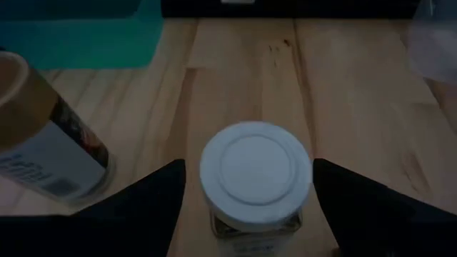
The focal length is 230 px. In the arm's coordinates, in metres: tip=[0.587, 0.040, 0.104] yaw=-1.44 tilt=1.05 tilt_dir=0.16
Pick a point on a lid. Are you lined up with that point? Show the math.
Lid: pixel (255, 168)
Going straight down, the gripper lands at: (251, 170)
Error right in the image ≈ 0.001 m
Error up in the image ≈ -0.008 m
Image right, in the arm's axes = (cos(yaw), sin(yaw)) = (cos(-1.44), sin(-1.44)) = (0.130, -0.991)
Image up, in the arm's axes = (-sin(yaw), cos(yaw)) = (0.991, 0.130)
Move = error right × image right + error up × image up = 0.001 × (0.130, -0.991) + (-0.008) × (0.991, 0.130) = (-0.008, -0.002) m
Goal = tip + move = (0.587, 0.040) + (-0.008, -0.002) = (0.579, 0.038) m
Length of the move = √((-0.008)² + (-0.002)²) = 0.008 m
Lined up (within 0.02 m)? 0.008 < 0.02, so yes
